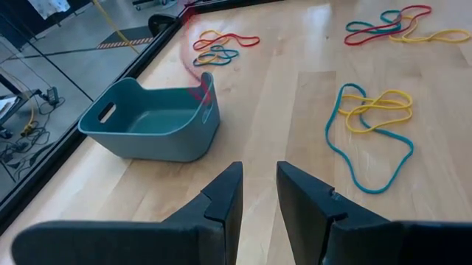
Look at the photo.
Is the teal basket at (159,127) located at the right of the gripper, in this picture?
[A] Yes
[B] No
B
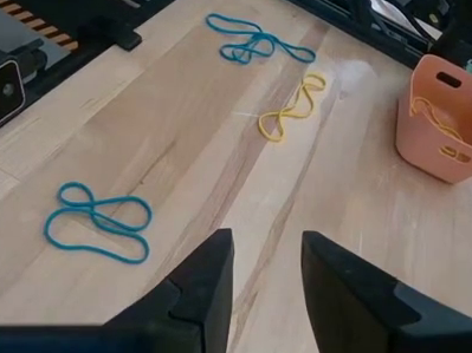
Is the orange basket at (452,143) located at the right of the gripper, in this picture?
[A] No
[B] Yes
B
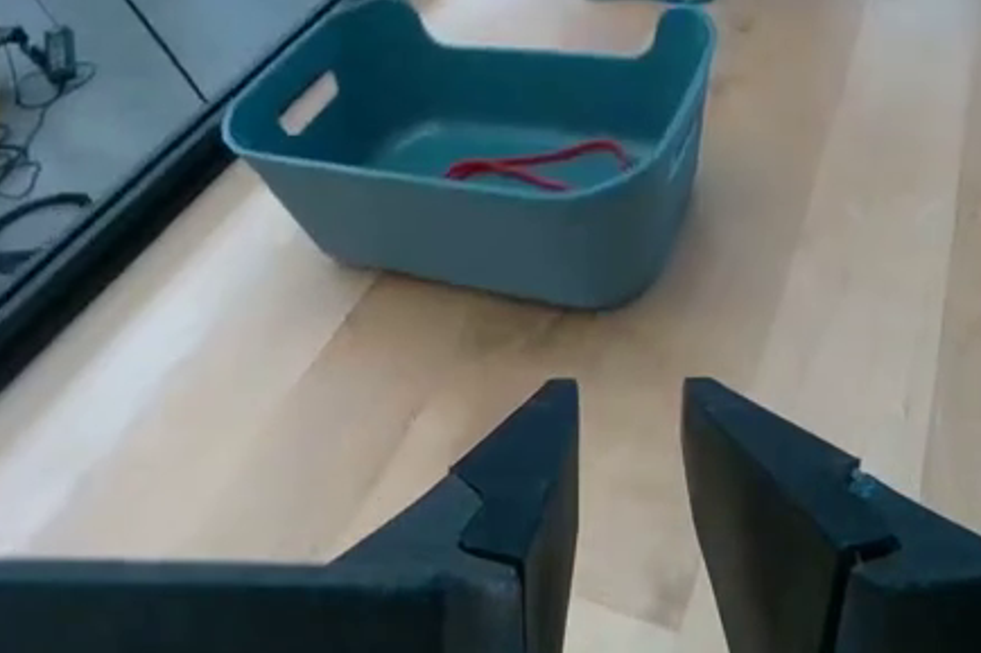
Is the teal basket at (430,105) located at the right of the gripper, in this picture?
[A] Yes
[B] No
B
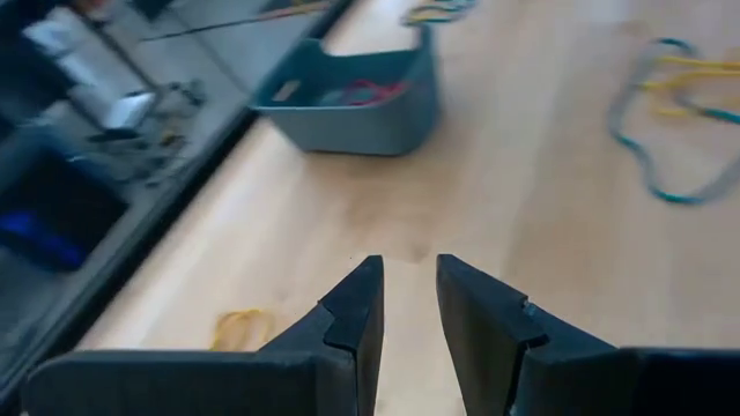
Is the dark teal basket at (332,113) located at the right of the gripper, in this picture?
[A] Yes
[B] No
B
